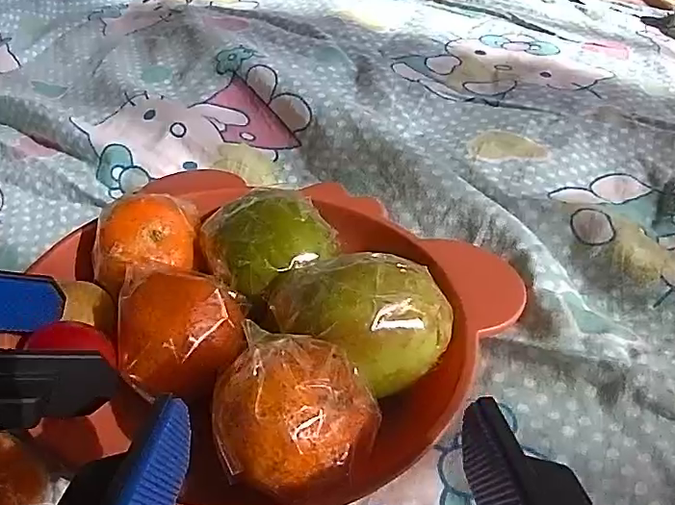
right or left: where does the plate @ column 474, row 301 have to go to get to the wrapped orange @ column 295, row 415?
left
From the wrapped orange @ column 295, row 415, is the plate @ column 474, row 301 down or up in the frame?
up
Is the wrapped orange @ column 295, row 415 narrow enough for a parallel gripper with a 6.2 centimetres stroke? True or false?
true
